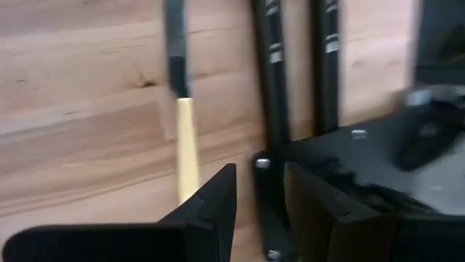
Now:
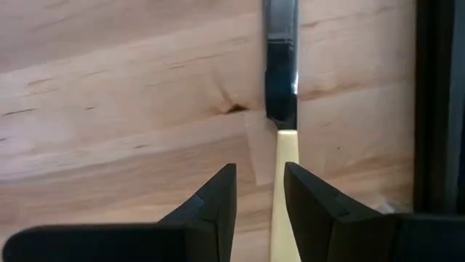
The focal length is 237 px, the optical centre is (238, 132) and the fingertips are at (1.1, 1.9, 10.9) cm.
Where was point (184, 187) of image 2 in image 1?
[108, 145]
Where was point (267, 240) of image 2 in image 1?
[174, 182]
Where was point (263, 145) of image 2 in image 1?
[167, 109]
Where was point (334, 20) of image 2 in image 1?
[209, 31]
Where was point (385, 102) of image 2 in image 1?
[243, 82]
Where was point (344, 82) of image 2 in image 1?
[218, 69]
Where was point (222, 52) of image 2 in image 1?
[137, 45]
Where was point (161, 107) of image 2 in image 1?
[90, 81]
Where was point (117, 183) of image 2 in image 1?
[45, 146]
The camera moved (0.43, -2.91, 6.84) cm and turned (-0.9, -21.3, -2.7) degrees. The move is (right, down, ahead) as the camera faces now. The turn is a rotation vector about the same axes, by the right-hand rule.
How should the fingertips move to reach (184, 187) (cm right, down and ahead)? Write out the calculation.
In image 1: (108, 145)
Lens distortion: small
With the camera's turn undone = (108, 145) rotated by (0.9, 21.3, 2.7) degrees = (207, 136)
Parallax in y = 136 − 187 = -51 px
Pixels from centre = 136 − 132 = 4 px
Depth = (focal length × move down − pixels from centre × move ahead) / parallax = (237 × (-2.91) − 4 × 6.84) / (-51) = (-689.67 − 27.36) / (-51) = -717.03 / (-51) = 14.1 cm
Right of the camera = (x − centre x) × depth / focal length = (184 − 238) × 14.1 / 237 = -3.2 cm
Down from the camera = (y − centre y) × depth / focal length = (187 − 132) × 14.1 / 237 = 3.3 cm
Offset = (right, down, depth) − fingertips = (-3.2, 3.3, 14.1) − (1.1, 1.9, 10.9) = (-4.3, 1.4, 3.2) cm
Would the fingertips close on that exact spot? no
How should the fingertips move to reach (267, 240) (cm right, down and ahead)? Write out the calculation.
In image 1: (174, 182)
Lens distortion: small
With the camera's turn undone = (174, 182) rotated by (0.9, 21.3, 2.7) degrees = (262, 176)
Parallax in y = 176 − 240 = -64 px
Pixels from centre = 176 − 132 = 44 px
Depth = (focal length × move down − pixels from centre × move ahead) / parallax = (237 × (-2.91) − 44 × 6.84) / (-64) = (-689.67 − 300.96) / (-64) = -990.63 / (-64) = 15.5 cm
Right of the camera = (x − centre x) × depth / focal length = (267 − 238) × 15.5 / 237 = 1.9 cm
Down from the camera = (y − centre y) × depth / focal length = (240 − 132) × 15.5 / 237 = 7.1 cm
Offset = (right, down, depth) − fingertips = (1.9, 7.1, 15.5) − (1.1, 1.9, 10.9) = (0.8, 5.2, 4.6) cm
Would the fingertips close on that exact spot? no
